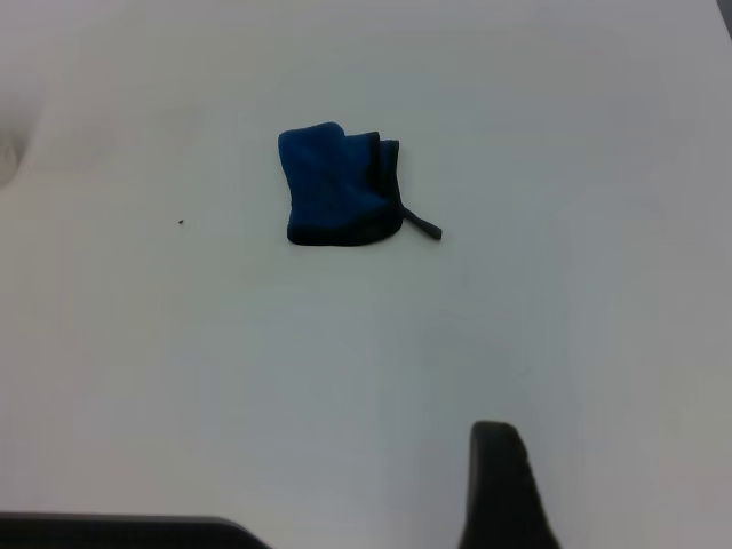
Could you tell me how far apart the point at (x=573, y=156) and the point at (x=677, y=432) really are in metres? Leave out the unit. 0.257
Let me know the depth of the point at (x=633, y=136). Give it in metres. Leave out the unit. 0.632
Guess how far the point at (x=26, y=113) is from the lens. Give it in metres. Leave out the unit. 0.655
Has the point at (x=103, y=164) got more than 0.9 m of space between it and the camera? no
